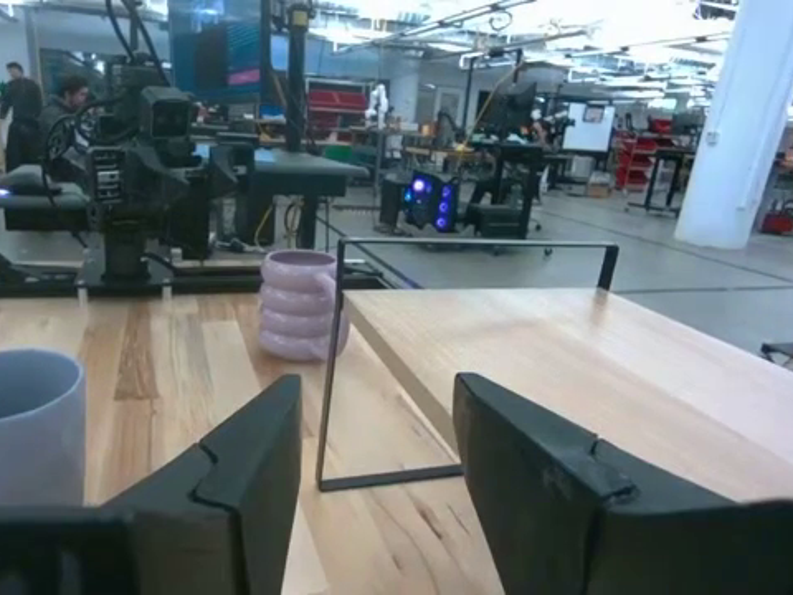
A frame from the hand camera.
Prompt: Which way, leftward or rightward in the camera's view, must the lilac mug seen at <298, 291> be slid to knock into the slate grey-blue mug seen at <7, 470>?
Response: leftward

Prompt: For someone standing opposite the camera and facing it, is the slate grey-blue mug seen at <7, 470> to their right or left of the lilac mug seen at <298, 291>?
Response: right

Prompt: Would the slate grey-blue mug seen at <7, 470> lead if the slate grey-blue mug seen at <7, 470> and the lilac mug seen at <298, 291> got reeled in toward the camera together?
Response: yes

